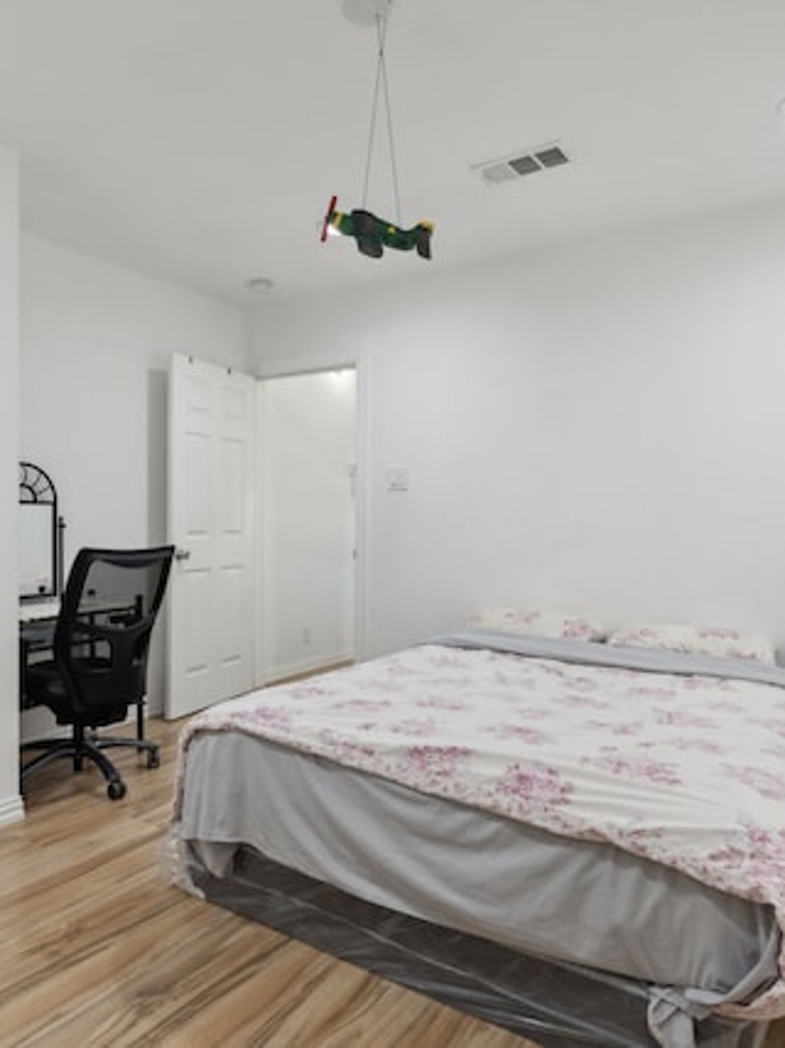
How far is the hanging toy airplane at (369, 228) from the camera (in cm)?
228.1
